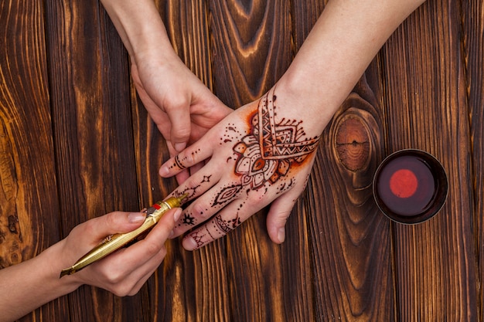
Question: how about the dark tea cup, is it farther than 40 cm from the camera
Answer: Yes.

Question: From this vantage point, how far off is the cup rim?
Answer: 64.0 cm.

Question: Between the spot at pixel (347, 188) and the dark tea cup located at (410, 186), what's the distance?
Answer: 6.9 cm.

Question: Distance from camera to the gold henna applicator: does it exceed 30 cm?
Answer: Yes.

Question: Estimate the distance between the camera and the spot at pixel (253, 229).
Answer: 68.6 cm.

